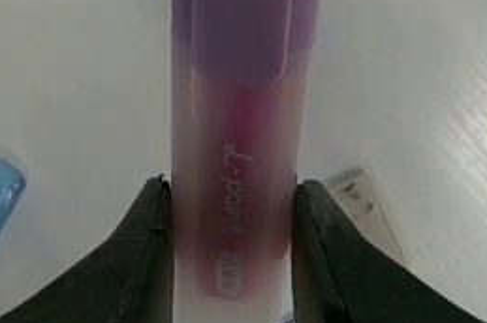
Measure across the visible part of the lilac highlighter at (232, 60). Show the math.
True size ≈ 2.2 cm
Endpoints: (171, 59), (308, 62)
Apparent size = √((308 − 171)² + (62 − 59)²) = 137 px
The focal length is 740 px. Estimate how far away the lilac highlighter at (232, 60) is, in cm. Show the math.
Distance from the camera = focal length × true size / apparent size = 740 × 2.2 / 137 = 11.9 cm
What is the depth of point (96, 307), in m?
0.084
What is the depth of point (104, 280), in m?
0.093
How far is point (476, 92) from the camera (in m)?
0.358
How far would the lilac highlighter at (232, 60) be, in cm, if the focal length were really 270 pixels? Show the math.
Distance from the camera = focal length × true size / apparent size = 270 × 2.2 / 137 = 4.3 cm
